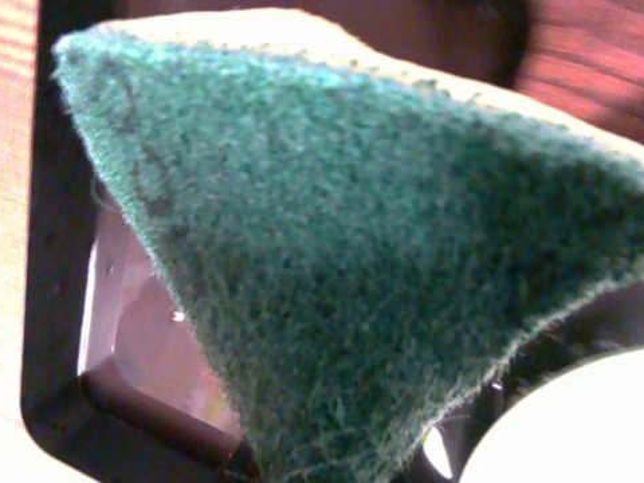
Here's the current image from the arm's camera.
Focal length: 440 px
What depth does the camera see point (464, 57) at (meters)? ~0.170 meters
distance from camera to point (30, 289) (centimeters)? ~21.5 centimeters
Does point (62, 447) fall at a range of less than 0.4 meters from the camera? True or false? True
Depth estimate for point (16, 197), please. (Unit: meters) ~0.263 meters
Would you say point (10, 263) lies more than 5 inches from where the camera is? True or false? True
